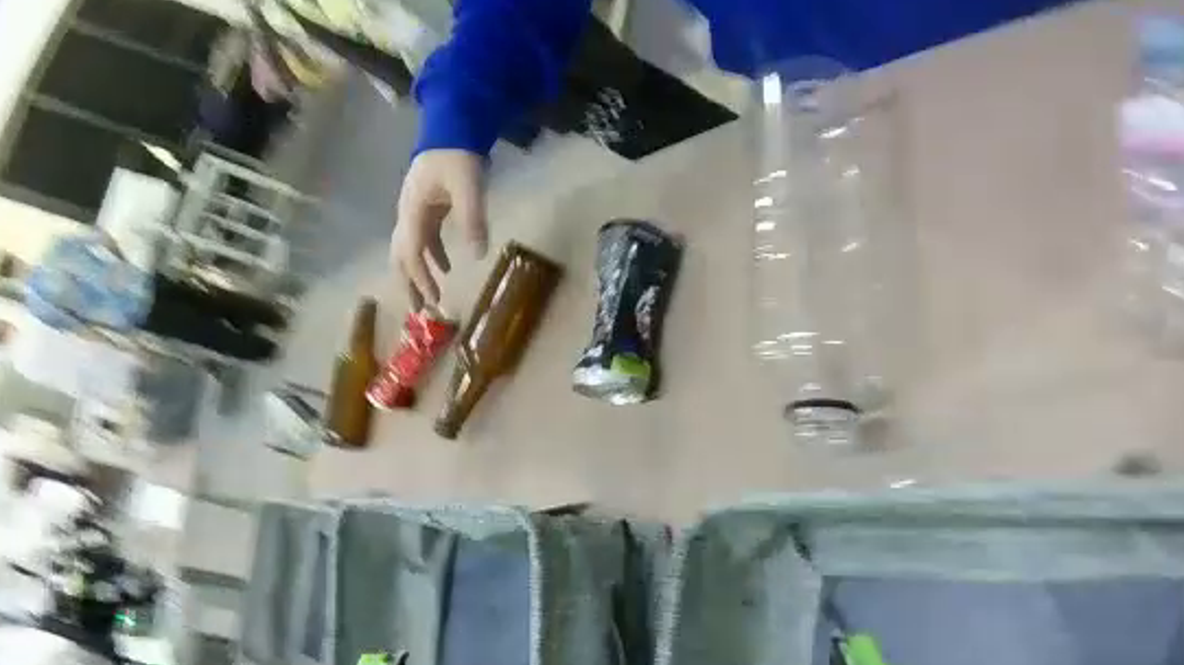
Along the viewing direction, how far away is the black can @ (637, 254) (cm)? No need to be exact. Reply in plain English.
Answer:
The range from the camera to the black can @ (637, 254) is 55 cm.
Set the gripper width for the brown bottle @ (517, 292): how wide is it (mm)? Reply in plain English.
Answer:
Measured across, the brown bottle @ (517, 292) comes to 59 mm.
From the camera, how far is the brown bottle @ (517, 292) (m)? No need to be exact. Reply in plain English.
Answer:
Measured from the camera, the brown bottle @ (517, 292) is 0.67 m away.
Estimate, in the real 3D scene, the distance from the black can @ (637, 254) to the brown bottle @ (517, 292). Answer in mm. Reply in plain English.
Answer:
The 3D distance between the black can @ (637, 254) and the brown bottle @ (517, 292) comes to 155 mm.
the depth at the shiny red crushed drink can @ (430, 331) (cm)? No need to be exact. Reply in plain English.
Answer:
The z-distance from the camera to the shiny red crushed drink can @ (430, 331) is 80 cm.
